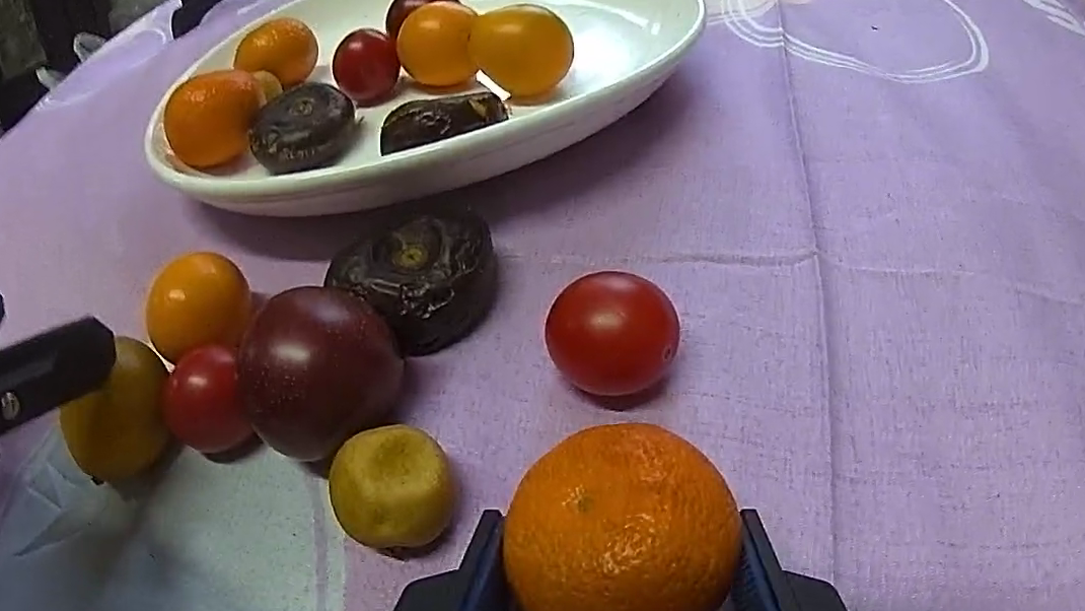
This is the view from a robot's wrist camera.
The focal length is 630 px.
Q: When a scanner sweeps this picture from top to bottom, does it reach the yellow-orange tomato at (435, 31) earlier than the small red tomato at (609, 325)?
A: yes
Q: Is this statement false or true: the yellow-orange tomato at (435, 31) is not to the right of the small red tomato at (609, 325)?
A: true
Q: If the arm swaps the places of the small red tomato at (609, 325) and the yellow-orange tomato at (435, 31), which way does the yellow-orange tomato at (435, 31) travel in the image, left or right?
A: right
